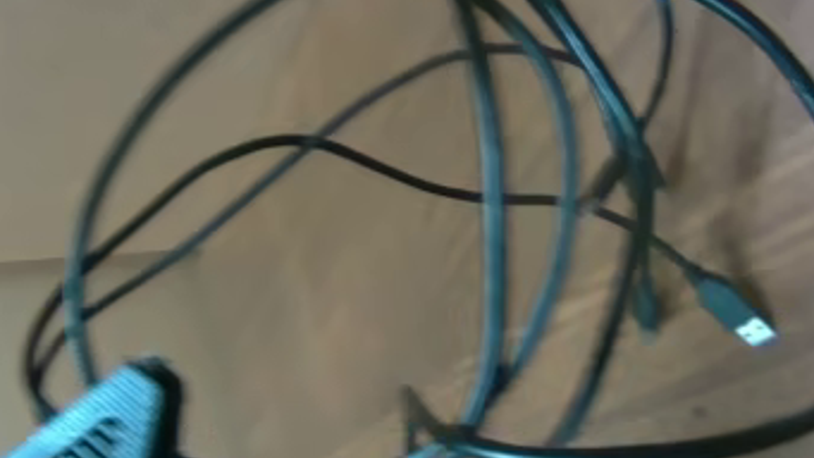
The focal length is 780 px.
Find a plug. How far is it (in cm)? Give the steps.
Pixel: (722, 301)
Edge pixels: (695, 276), (770, 342)
Apparent size = sqrt((770 - 695)^2 + (342 - 276)^2) = 100 px
Physical size ≈ 4.5 cm
Depth = focal length * physical size / apparent size = 780 * 4.5 / 100 = 35.1 cm
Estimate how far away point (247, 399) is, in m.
1.068
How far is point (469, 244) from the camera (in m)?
0.549
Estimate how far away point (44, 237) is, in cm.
102.4
